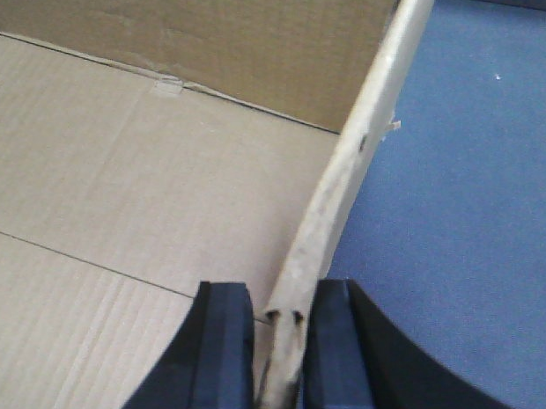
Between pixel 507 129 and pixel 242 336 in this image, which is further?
pixel 507 129

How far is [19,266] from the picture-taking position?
29.1cm

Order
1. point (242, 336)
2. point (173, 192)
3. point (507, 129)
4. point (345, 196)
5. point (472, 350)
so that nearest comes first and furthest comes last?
point (242, 336) < point (345, 196) < point (173, 192) < point (472, 350) < point (507, 129)

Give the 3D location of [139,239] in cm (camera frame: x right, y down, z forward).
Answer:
(-9.0, 2.4, 29.6)

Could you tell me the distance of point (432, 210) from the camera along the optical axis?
0.514 metres

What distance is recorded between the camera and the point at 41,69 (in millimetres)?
345

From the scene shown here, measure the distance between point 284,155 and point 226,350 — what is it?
0.246 m

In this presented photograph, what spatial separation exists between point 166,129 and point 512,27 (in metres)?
0.593

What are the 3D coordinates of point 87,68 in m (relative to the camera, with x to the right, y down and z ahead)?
(-0.148, -0.109, 0.347)

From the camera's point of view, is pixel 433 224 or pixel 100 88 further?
pixel 433 224

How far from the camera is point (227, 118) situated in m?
0.330

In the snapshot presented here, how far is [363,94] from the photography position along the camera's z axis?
11.5 centimetres

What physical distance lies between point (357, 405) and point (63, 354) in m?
0.249

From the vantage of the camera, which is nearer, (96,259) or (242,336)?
(242,336)

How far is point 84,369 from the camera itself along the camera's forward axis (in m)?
0.267

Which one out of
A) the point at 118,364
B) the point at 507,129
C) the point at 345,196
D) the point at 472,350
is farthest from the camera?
the point at 507,129

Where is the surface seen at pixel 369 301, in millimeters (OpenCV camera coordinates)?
(22, 22, 100)

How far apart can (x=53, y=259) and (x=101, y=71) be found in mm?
153

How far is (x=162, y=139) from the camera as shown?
0.325 metres

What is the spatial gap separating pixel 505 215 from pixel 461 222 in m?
0.055

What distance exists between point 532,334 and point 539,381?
4.5cm

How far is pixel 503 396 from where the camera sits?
430 mm

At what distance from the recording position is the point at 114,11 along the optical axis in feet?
0.955
